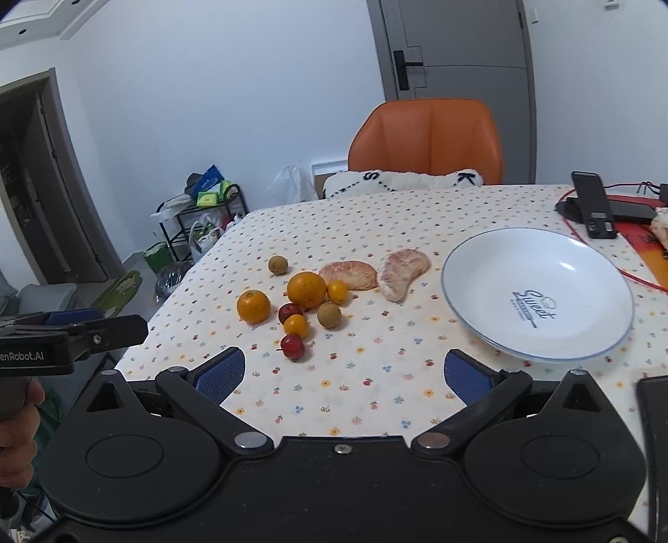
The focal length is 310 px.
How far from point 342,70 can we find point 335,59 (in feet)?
0.266

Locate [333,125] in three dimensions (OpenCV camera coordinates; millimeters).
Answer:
(-54, -863, 1654)

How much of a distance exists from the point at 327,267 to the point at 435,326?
0.152 metres

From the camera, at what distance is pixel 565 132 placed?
43.51 inches

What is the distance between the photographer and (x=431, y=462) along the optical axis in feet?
0.164

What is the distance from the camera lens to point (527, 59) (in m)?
1.201

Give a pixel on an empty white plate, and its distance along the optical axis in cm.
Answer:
(539, 293), 28.9 cm

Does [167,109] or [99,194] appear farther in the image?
[99,194]

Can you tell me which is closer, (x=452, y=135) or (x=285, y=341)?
(x=285, y=341)

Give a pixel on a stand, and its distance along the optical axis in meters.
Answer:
(593, 205), 0.361 meters

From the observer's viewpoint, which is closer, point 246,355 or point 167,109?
point 246,355

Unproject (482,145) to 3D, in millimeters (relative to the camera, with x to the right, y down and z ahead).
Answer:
(364, -341, 706)

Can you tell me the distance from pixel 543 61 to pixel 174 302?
1856 millimetres

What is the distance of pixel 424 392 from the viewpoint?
235mm

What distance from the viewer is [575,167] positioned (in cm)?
108.9

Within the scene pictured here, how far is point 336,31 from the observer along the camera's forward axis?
131.9 centimetres

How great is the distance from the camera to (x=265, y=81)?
5.005ft

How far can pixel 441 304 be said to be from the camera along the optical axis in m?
0.317

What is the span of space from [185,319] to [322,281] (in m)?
0.197
